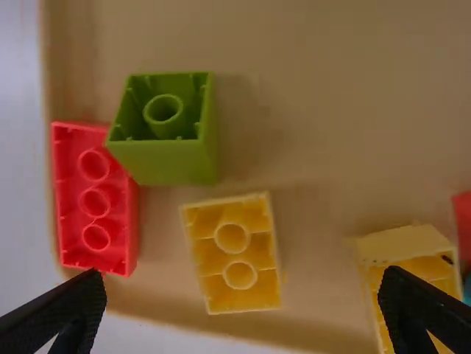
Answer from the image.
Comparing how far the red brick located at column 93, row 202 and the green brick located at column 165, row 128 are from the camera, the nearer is the green brick.
